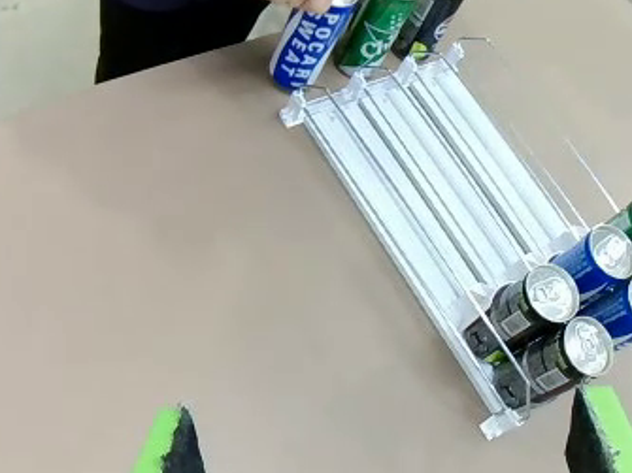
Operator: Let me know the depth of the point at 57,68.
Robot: 1.65 meters
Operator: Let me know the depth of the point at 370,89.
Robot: 0.73 meters
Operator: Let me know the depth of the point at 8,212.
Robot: 0.55 meters
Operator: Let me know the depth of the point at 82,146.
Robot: 0.60 meters
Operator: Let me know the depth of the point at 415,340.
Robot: 0.62 meters
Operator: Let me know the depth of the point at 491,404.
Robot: 0.61 meters
